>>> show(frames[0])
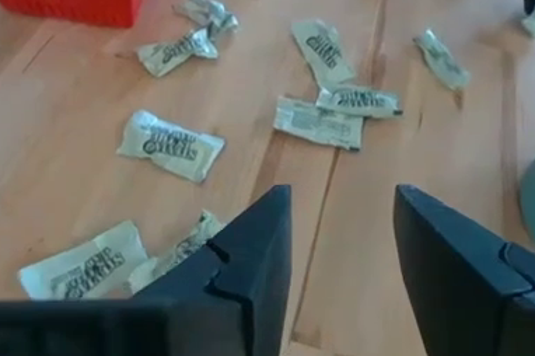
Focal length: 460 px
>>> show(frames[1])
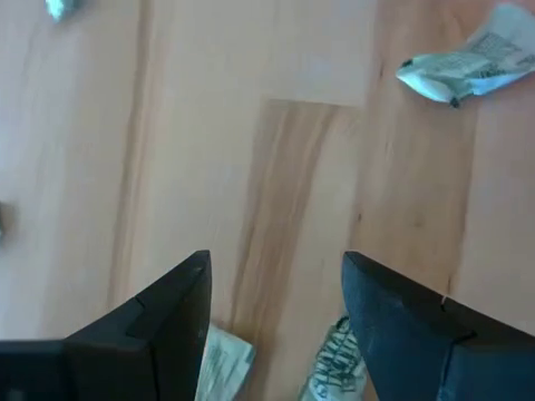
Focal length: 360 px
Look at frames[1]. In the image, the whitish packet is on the right.
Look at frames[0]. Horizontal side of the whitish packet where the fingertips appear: right
